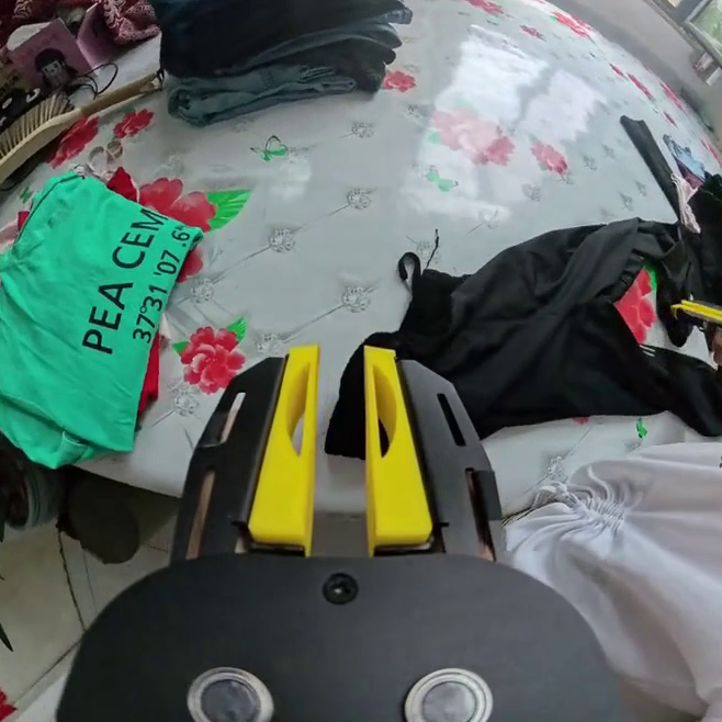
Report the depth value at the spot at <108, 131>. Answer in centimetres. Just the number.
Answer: 36.1
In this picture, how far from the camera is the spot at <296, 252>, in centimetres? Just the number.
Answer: 38.4
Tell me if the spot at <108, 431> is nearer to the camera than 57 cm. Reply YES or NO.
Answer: YES
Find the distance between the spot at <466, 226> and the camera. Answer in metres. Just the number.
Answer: 0.421
